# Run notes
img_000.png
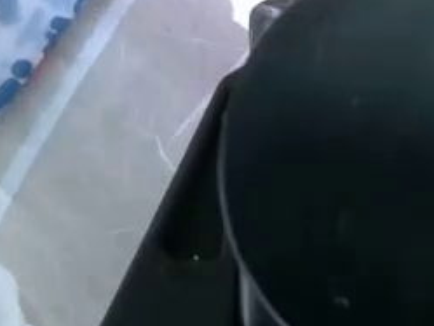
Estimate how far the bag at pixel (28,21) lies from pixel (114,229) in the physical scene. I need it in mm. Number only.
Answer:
106
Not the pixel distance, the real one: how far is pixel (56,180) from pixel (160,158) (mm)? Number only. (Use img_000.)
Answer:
48
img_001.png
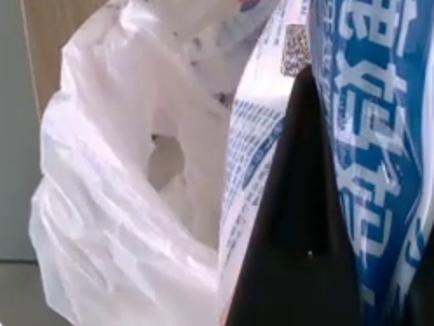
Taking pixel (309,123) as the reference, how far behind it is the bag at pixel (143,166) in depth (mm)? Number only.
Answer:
143
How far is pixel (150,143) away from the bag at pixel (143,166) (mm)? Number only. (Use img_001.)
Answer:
15
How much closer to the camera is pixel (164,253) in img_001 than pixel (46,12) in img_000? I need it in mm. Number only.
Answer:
62
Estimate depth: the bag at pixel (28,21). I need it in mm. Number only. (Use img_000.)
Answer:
278
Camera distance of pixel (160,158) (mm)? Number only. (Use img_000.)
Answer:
279
